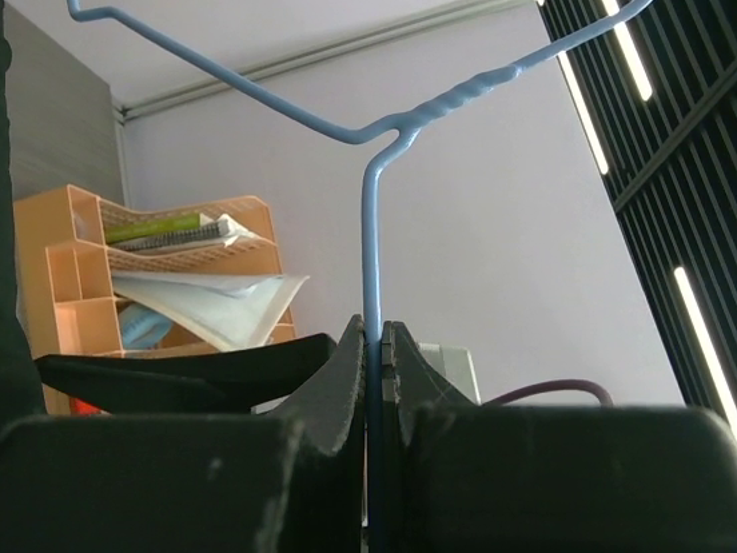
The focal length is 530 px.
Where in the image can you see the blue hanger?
(367,225)

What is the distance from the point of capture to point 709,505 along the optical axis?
30mm

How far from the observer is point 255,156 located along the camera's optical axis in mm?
1138

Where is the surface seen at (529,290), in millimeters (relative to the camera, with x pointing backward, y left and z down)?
(-966, -300, 26)

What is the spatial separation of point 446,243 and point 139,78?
2.422 feet

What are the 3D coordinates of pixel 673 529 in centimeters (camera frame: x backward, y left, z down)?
(-2.9, -1.8, 1.5)

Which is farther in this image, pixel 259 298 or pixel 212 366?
pixel 259 298

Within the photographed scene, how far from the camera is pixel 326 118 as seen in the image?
3.673 ft

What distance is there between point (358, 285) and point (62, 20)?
710 millimetres

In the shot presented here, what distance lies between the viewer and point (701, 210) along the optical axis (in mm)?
2439

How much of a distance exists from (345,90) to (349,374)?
3.613 feet

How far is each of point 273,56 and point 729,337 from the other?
8.270ft

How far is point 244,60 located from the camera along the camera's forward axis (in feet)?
3.703

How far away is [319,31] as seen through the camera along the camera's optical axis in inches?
42.77

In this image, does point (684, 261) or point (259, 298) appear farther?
point (684, 261)

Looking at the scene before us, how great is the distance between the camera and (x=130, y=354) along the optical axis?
2.635 feet

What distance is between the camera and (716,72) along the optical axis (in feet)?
7.125

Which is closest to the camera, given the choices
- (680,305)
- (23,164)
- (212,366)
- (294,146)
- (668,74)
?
(212,366)
